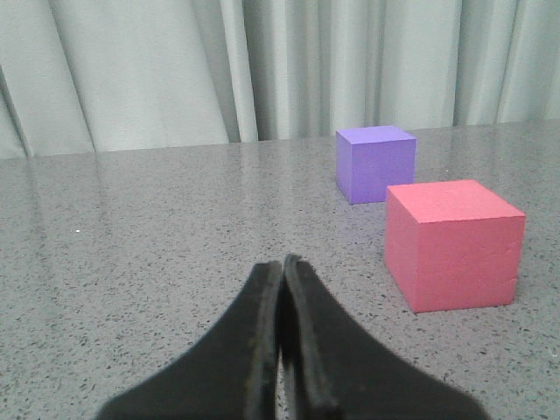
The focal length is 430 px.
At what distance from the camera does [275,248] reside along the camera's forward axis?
337 mm

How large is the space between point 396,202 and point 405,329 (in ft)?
0.248

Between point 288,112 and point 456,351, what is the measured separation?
483 millimetres

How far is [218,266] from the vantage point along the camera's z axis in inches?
12.43

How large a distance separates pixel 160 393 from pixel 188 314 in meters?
0.213

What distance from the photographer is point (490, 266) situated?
24.5 cm

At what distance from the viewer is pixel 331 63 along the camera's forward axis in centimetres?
65.4

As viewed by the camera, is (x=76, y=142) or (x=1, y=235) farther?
(x=76, y=142)

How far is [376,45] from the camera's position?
66.2 cm

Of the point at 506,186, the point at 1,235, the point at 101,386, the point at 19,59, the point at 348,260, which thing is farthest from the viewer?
the point at 19,59

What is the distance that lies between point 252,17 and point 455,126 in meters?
0.355

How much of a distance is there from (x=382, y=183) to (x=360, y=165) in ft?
0.096

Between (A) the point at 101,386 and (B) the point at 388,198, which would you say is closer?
(A) the point at 101,386

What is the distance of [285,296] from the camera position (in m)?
0.107

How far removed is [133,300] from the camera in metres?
0.281

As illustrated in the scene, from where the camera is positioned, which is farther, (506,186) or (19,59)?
(19,59)

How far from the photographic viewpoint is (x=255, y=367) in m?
0.068

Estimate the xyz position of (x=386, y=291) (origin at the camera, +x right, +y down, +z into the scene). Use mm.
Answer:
(67, 65, 275)

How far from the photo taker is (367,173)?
39.9 cm

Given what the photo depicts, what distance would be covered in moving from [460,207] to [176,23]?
485mm

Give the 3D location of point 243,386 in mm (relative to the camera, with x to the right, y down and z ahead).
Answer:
(-5, 28, 62)

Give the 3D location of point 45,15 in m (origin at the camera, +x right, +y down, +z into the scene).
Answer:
(-0.310, -0.231, 0.570)

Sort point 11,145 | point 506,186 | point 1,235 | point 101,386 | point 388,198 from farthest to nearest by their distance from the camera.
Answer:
1. point 11,145
2. point 506,186
3. point 1,235
4. point 388,198
5. point 101,386
